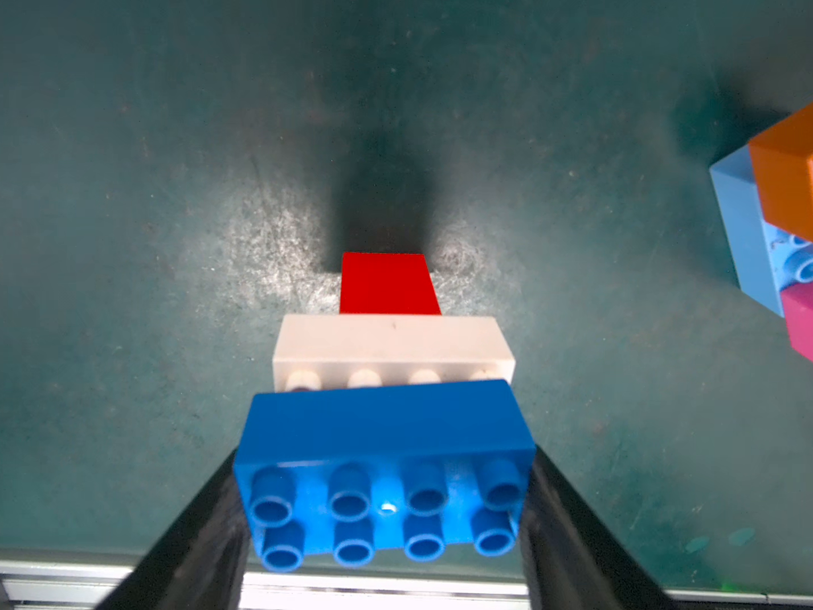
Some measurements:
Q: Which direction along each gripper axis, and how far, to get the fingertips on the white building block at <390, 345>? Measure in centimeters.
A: You'd move 0.2 centimeters right, 2.3 centimeters up and 1.9 centimeters forward.
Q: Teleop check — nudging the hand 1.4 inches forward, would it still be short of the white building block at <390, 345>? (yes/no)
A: no
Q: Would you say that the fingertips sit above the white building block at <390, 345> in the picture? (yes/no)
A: No.
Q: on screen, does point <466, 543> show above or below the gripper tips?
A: Point <466, 543> appears below the gripper tips in the 2D image.
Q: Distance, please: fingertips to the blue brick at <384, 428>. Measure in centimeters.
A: 2.3 centimeters away.
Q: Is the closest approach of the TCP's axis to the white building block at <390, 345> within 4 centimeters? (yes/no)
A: yes
